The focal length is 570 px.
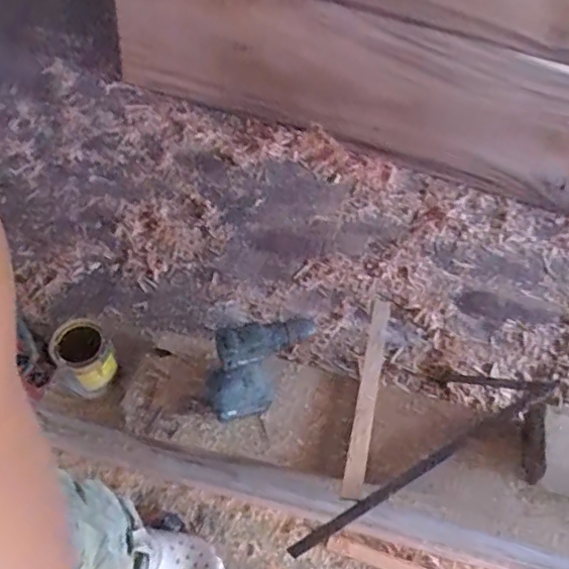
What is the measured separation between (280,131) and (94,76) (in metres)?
0.705

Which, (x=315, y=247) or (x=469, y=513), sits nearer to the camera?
(x=469, y=513)

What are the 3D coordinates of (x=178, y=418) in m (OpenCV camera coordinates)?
(-0.198, 0.249, 1.068)

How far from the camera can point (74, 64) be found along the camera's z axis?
2.049 meters

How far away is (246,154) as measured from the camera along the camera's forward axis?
184.4cm

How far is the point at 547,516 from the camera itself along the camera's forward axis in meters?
1.002

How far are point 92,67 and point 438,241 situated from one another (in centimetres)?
133.3

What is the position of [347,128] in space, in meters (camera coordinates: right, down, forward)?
(0.202, -0.497, 1.842)

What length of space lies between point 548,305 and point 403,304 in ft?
1.300

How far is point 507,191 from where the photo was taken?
1.723 metres

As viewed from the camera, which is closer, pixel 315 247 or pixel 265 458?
pixel 265 458

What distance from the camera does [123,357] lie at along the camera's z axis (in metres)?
1.146

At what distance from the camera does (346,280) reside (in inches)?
62.84

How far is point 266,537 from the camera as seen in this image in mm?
1257

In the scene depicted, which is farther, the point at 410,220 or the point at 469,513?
the point at 410,220

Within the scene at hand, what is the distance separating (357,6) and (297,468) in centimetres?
115.8

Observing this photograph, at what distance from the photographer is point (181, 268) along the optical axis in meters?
1.616

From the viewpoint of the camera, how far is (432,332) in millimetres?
1526

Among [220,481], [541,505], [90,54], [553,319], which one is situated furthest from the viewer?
[90,54]

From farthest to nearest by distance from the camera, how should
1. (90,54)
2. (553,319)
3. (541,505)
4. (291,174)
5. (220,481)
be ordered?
(90,54), (291,174), (553,319), (220,481), (541,505)

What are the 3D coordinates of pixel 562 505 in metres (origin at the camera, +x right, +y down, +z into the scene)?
(0.489, 0.390, 0.999)

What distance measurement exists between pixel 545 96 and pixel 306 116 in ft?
2.323

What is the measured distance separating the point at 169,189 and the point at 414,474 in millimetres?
1123
